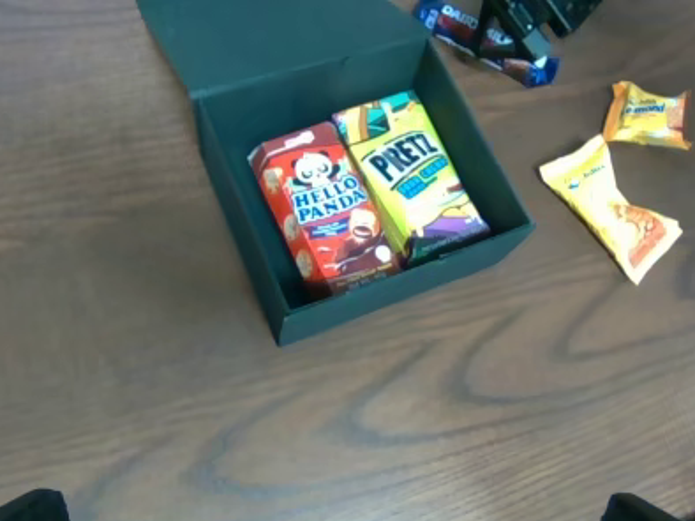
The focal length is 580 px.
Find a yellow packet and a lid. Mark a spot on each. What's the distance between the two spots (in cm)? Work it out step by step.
Yellow packet: at (635, 232), depth ≈ 49.7 cm
Lid: at (231, 41), depth ≈ 45.4 cm
Gap across the image ≈ 37.4 cm
Depth gap = 49.7 − 45.4 = 4.3 cm
Distance = √(gap across the image² + depth gap²) = √(37.4² + 4.3²) = 37.6 cm
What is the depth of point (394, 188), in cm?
46.1
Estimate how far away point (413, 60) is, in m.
0.475
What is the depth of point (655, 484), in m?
0.453
